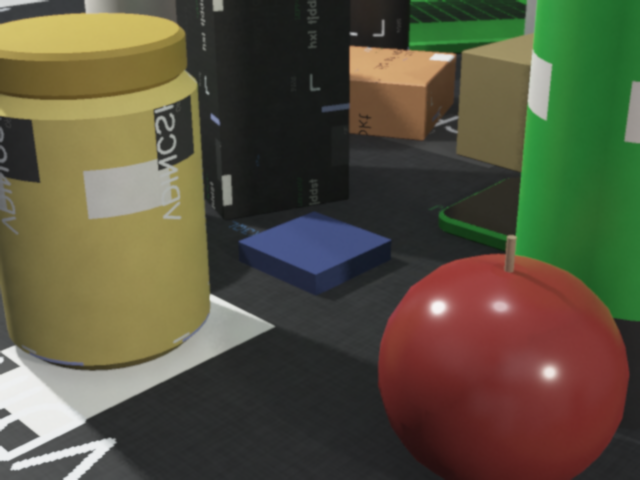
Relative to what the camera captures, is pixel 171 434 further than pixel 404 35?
No

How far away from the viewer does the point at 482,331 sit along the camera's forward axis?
24.1 cm

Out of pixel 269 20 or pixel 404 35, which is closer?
pixel 269 20

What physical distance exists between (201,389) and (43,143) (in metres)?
0.100

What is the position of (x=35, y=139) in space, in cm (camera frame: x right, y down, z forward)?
(-9.0, -3.2, 29.3)

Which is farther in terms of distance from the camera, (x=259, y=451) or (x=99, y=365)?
(x=99, y=365)

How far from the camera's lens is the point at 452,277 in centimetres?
25.9

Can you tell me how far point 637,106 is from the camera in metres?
0.260

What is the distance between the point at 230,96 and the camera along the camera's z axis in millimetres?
437

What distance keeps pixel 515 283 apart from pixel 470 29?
622mm

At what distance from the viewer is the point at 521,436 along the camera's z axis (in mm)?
238

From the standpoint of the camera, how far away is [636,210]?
0.271 metres

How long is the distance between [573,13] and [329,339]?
153 mm

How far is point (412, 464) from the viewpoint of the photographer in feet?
0.933

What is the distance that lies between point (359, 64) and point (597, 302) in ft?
1.252

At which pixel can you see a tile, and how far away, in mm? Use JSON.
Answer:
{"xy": [314, 252], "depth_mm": 403}

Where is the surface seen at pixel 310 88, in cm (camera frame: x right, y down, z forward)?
(-0.5, -7.4, 45.3)

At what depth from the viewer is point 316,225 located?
43.0 cm
